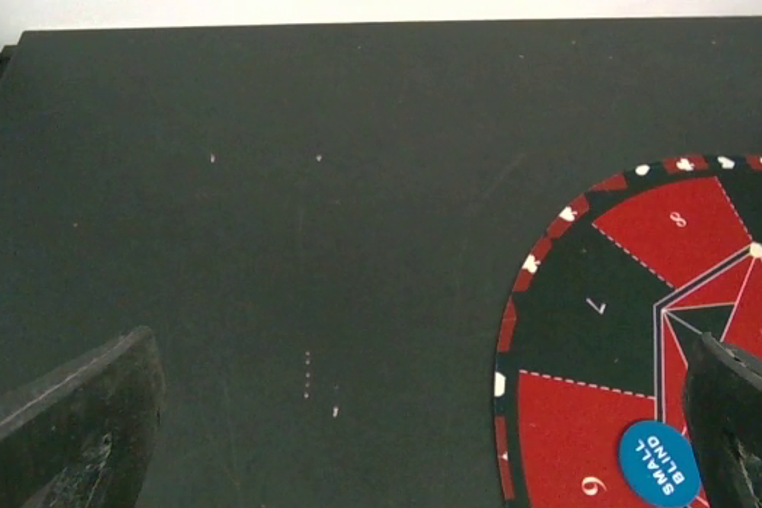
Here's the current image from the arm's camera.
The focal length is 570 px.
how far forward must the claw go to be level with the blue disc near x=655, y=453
around 16.2cm
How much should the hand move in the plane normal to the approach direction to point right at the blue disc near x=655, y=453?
13.6cm right, 22.5cm down
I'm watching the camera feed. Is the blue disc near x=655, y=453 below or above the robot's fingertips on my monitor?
below
